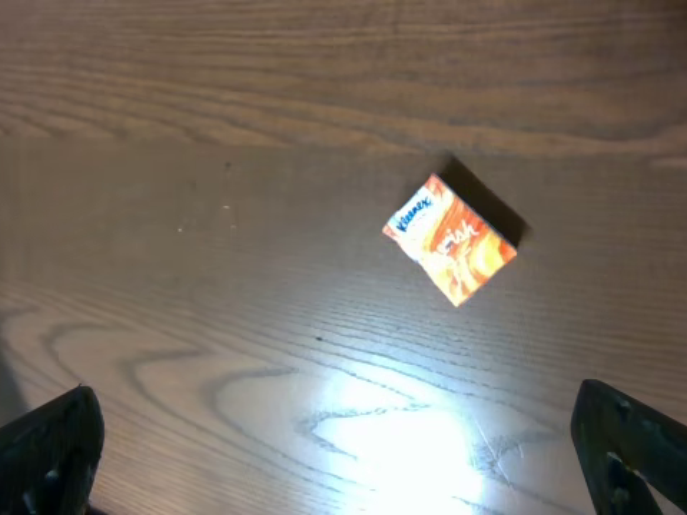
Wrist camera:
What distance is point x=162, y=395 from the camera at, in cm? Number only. 42.9
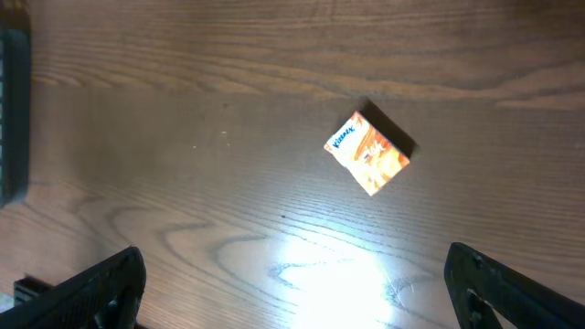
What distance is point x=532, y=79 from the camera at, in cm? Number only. 26.6
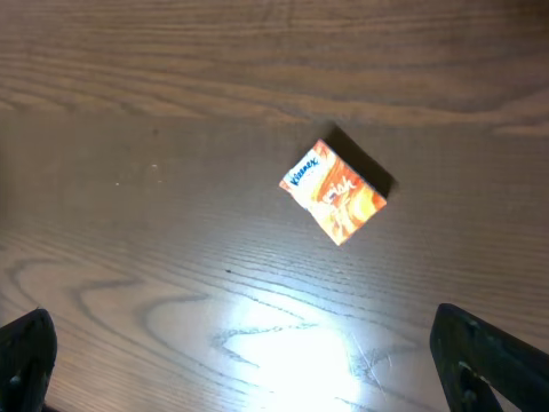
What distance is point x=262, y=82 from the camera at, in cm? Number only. 34.3
